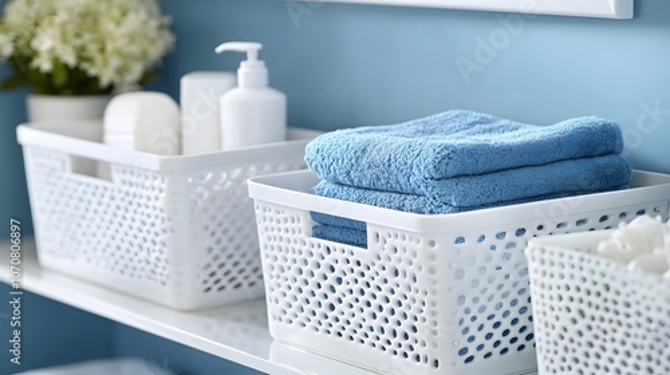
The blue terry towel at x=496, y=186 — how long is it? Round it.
0.3 m
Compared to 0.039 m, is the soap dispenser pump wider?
Yep
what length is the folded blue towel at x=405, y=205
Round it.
0.3 m
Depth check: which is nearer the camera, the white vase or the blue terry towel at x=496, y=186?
The blue terry towel
